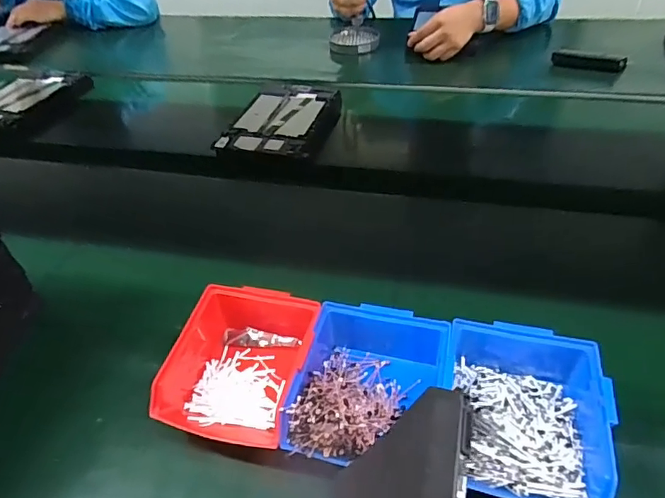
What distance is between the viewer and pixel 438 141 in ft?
4.405

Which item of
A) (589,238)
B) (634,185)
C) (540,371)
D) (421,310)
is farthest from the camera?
(589,238)

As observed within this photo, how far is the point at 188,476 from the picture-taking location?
41.4cm

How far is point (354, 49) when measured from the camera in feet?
3.520

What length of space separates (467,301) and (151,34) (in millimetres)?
1124

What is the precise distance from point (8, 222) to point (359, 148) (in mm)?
922

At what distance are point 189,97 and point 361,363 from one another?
4.218ft

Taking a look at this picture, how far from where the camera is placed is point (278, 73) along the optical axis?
1573 millimetres

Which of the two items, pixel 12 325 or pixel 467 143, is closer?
pixel 12 325

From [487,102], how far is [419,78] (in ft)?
0.932

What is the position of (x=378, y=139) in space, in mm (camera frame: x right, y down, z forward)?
(124, -298, 1324)

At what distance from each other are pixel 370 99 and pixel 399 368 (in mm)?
942

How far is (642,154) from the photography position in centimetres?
109.2

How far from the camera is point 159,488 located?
41.0 cm

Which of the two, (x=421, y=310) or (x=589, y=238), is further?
(x=589, y=238)

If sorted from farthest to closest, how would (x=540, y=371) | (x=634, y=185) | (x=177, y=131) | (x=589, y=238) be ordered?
(x=177, y=131)
(x=589, y=238)
(x=634, y=185)
(x=540, y=371)

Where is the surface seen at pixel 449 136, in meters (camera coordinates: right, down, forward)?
(0.320, -0.306, 1.333)

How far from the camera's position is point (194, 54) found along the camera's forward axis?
1.552 metres

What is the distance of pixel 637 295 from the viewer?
114.4 centimetres

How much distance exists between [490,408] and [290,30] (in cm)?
140.4

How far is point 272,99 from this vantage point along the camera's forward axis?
0.893 meters

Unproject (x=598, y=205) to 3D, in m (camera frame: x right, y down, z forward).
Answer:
(0.665, -0.109, 1.218)

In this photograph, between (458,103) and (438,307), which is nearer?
(438,307)
